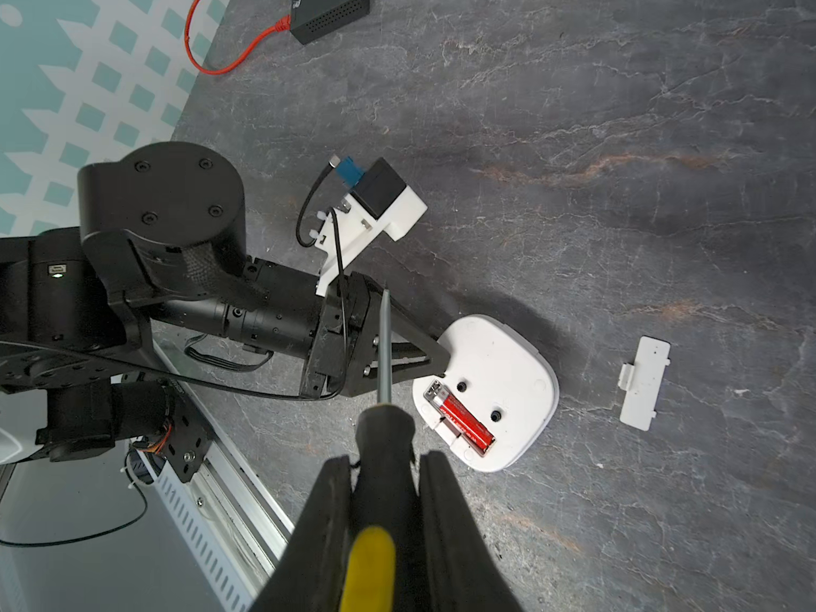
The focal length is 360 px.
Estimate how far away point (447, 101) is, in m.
0.355
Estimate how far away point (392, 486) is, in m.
0.073
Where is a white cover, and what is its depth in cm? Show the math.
Pixel: (644, 381)
Opposite edges: (629, 425), (653, 338)
Size in the image = √((653 - 629)² + (425 - 338)²) = 90 px
True size ≈ 5.9 cm
Depth = focal length × true size / size in the image = 360 × 5.9 / 90 = 23.6 cm
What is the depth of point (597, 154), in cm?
28.7
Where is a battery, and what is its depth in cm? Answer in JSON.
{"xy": [466, 423], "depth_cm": 26.5}
